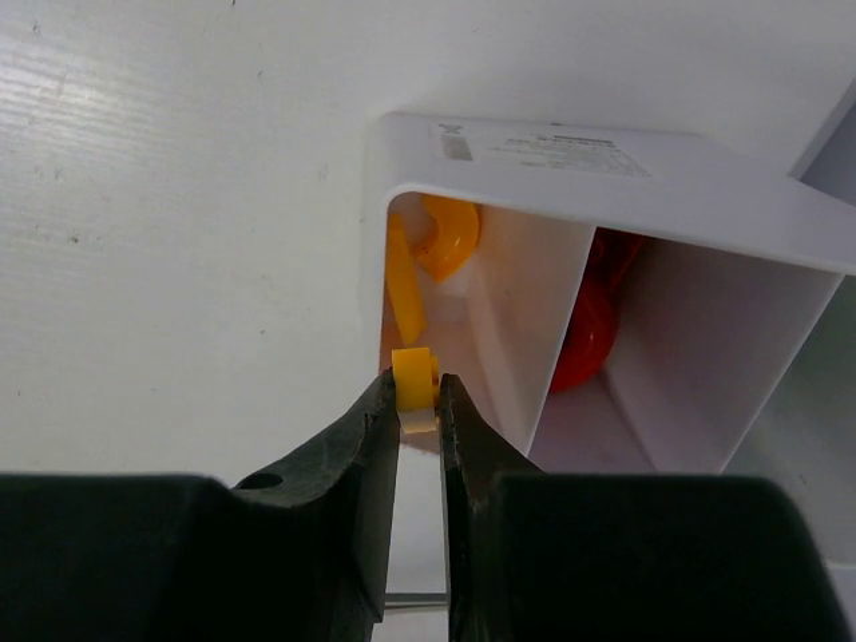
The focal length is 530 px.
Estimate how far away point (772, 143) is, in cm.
22.3
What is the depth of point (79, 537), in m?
0.031
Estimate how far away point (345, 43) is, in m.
0.172
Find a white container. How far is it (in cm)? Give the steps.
Pixel: (732, 286)
Edge pixels: (363, 285), (819, 314)
Size in the image = sqrt((819 - 363)**2 + (314 - 285)**2) = 457 px
Physical size ~ 11.5 cm
Depth = focal length * physical size / size in the image = 530 * 11.5 / 457 = 13.3 cm
